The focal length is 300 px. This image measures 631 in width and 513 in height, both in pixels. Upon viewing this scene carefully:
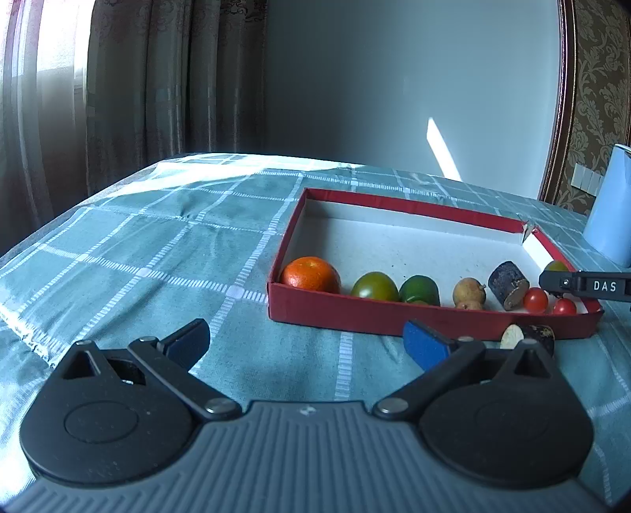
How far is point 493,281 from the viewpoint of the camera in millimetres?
233

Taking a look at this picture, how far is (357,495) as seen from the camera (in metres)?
0.036

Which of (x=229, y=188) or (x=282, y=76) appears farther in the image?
(x=282, y=76)

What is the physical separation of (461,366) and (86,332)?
223 millimetres

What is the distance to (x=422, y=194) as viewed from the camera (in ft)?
1.568

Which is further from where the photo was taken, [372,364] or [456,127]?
[456,127]

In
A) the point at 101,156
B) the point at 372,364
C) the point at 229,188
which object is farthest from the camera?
the point at 101,156

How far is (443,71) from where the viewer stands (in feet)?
2.865

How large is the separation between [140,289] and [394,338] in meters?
0.202

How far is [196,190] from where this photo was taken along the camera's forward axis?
419 mm

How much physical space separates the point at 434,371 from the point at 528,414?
32mm

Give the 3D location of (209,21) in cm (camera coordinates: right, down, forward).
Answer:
(-32.5, -76.5, 72.1)

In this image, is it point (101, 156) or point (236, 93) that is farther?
point (236, 93)

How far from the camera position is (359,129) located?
111.3 centimetres

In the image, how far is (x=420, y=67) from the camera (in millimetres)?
904

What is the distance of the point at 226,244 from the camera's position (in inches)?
11.30

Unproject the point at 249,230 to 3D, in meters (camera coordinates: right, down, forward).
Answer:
(-0.062, -0.021, 0.315)

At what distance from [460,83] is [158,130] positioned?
3.473ft

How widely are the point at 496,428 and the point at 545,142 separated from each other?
1.205 meters

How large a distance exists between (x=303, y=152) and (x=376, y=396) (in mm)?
1213

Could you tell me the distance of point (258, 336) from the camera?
0.189 metres

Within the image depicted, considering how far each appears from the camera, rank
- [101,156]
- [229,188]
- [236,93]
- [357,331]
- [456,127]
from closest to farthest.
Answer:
[357,331] → [229,188] → [101,156] → [456,127] → [236,93]

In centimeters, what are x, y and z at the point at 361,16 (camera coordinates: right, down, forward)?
(22.1, -93.6, 88.9)
